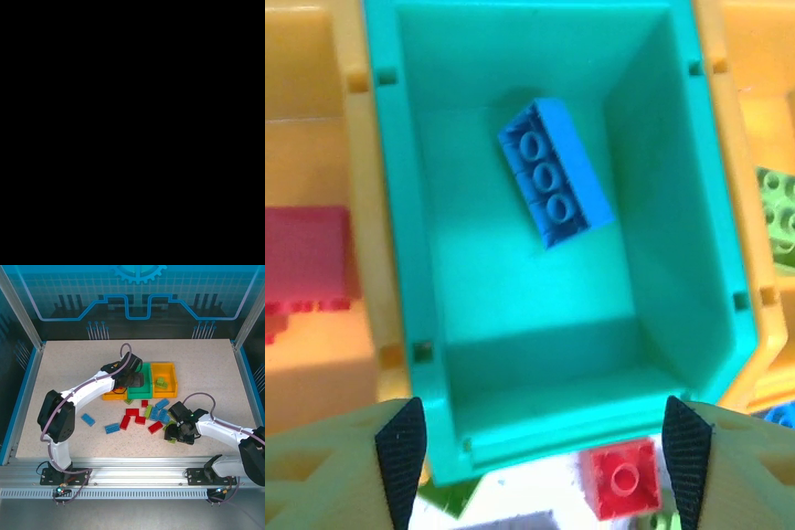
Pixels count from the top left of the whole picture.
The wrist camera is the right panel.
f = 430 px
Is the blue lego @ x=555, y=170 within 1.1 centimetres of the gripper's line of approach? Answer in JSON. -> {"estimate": false}
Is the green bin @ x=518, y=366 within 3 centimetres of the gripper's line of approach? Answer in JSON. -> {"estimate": false}
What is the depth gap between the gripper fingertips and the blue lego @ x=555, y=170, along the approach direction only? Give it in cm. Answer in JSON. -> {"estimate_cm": 12.7}
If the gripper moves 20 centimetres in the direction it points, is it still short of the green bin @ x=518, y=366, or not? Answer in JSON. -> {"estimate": false}
